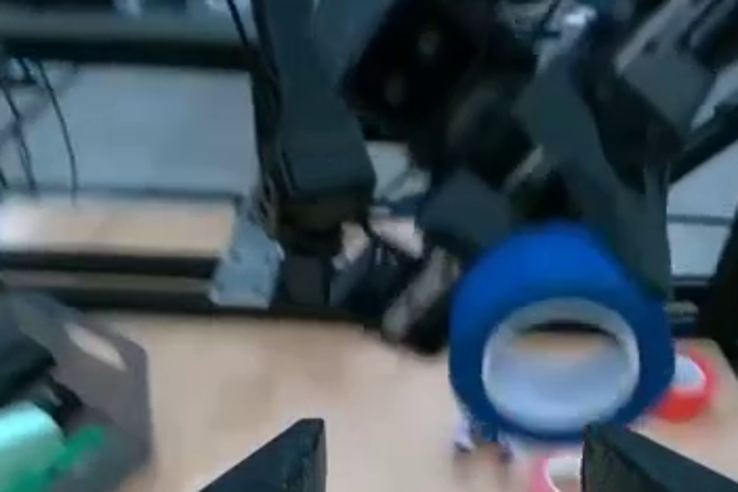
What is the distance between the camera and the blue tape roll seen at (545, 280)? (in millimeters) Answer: 169 mm.
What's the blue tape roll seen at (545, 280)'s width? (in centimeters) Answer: 6.1 cm.
